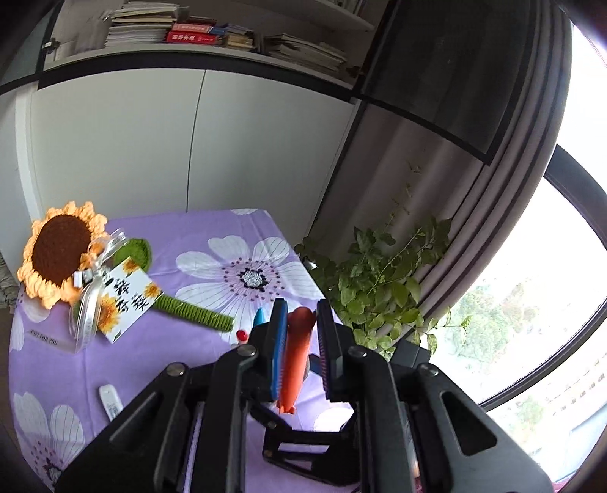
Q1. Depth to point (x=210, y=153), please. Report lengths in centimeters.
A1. 59.0 cm.

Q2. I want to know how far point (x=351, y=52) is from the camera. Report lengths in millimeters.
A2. 631 mm.

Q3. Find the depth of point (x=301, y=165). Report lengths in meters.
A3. 0.789 m.

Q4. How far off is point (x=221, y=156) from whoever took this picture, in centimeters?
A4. 61.6 cm.

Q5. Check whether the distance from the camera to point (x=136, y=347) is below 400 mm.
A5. Yep.

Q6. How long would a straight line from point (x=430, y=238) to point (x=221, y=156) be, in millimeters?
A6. 667 mm.

